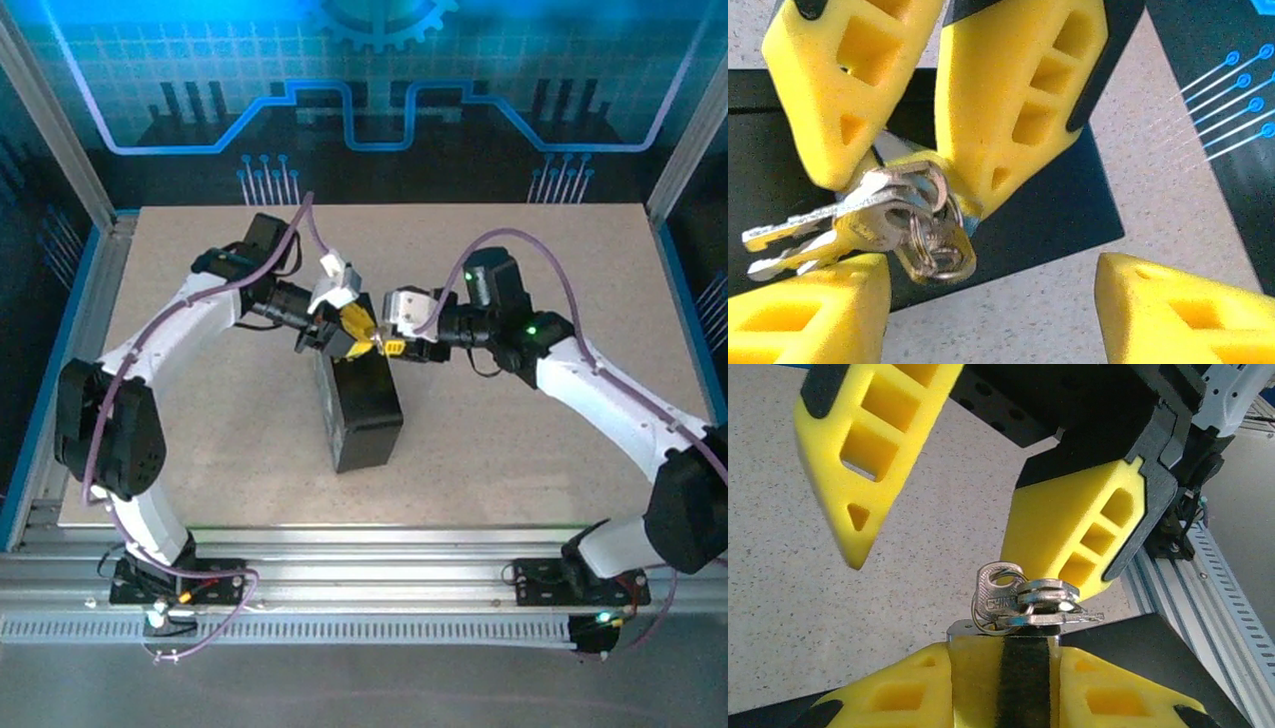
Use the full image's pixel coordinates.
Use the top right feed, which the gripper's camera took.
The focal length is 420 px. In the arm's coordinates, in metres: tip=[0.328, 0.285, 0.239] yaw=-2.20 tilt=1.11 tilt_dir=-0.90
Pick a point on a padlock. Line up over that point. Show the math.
Padlock: pixel (951, 247)
Spot straight below the gripper: (823, 351)
Gap right in the picture: about -0.015 m (measured in the arm's xy plane; from this camera angle, the point appears right of the landing spot)
Gap up in the picture: about 0.000 m
Picture right, in the arm's axes = (cos(yaw), sin(yaw)) = (cos(-2.20), sin(-2.20)) = (-0.589, -0.808)
Picture up, in the arm's axes = (-sin(yaw), cos(yaw)) = (0.808, -0.589)
Move = gap right * picture right + gap up * picture up = -0.015 * (-0.589, -0.808) + 0.000 * (0.808, -0.589) = (0.009, 0.012) m
New position = tip + move = (0.328, 0.285) + (0.009, 0.012) = (0.337, 0.297) m
Length of the move = sqrt(0.009^2 + 0.012^2) = 0.015 m
Lined up before moving (within 0.02 m)? 0.015 < 0.02, so yes
